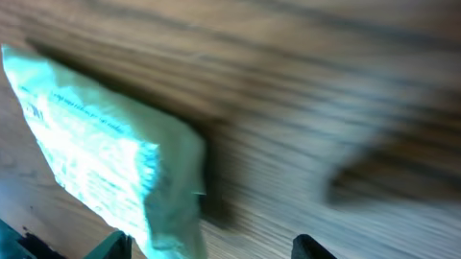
Operator: Sanity check: how long is the teal packet really (centimeters)?
Robot: 11.5 cm
